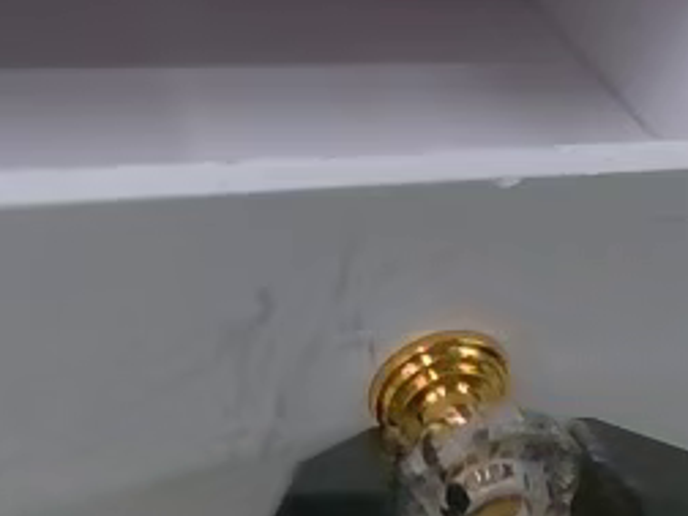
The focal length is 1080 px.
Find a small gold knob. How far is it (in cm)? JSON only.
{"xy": [438, 380], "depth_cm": 9.7}
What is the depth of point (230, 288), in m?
0.088
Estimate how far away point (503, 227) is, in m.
0.092
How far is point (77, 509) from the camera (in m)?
0.100
